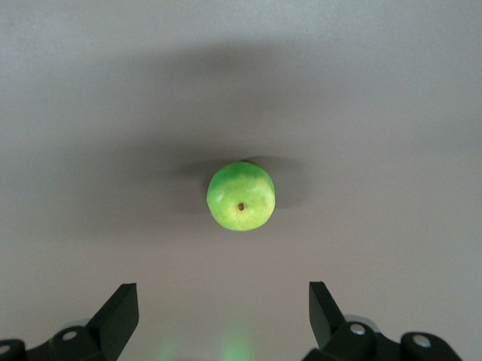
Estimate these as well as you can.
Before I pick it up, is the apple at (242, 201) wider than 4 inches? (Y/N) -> N
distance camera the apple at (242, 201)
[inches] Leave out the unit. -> 12.9
